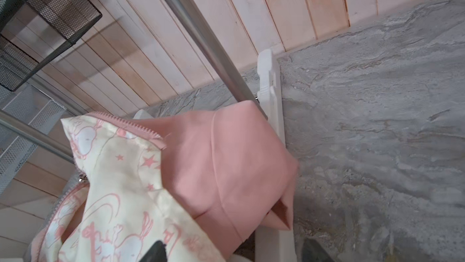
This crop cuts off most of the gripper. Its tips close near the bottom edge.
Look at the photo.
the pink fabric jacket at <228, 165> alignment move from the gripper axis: left 0.9 cm / down 3.0 cm
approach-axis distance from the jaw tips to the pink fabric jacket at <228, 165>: 10.0 cm
